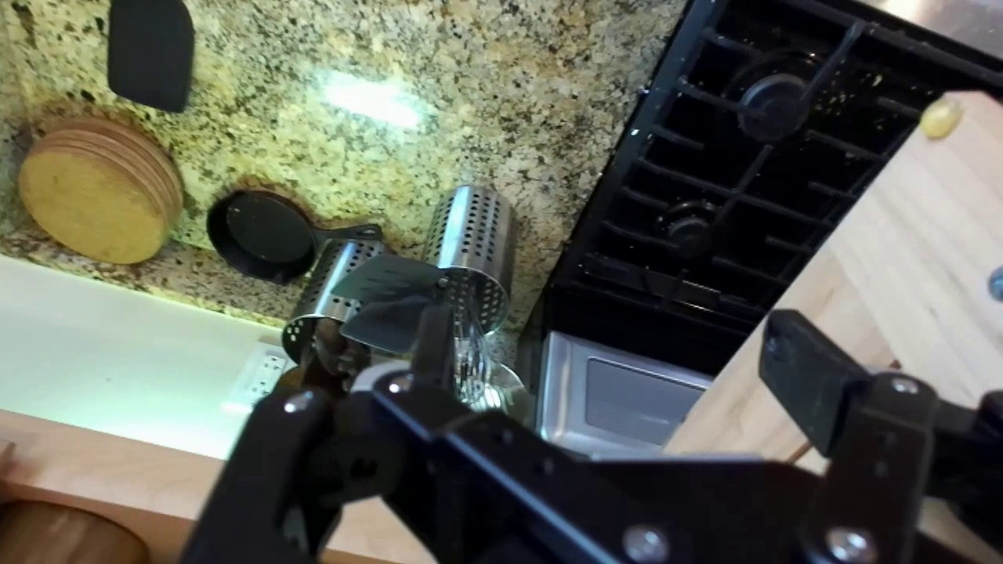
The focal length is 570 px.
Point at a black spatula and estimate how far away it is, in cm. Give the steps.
Position in the image: (151, 32)
Edges: (108, 56), (193, 56)
Size in pixels = 193 - 108 = 85 px
Actual size: about 10.4 cm
Depth = focal length * actual size / size in pixels = 570 * 10.4 / 85 = 69.7 cm
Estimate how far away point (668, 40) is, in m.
0.647
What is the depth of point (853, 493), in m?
0.078
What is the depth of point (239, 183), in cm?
80.9
